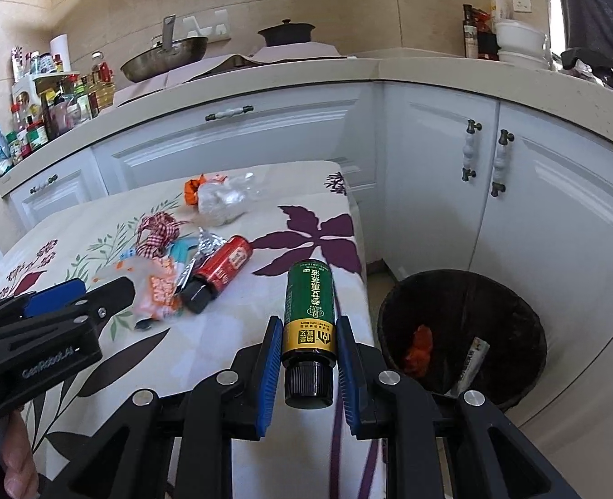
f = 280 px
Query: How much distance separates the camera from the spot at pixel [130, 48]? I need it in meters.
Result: 0.782 m
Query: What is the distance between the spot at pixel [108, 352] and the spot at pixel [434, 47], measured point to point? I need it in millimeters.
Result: 1042 mm
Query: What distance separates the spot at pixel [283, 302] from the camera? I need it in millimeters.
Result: 190 mm
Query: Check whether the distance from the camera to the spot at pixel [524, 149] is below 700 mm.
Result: yes
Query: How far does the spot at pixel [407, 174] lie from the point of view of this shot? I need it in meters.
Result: 0.695 m
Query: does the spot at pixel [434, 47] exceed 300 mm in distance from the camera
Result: yes
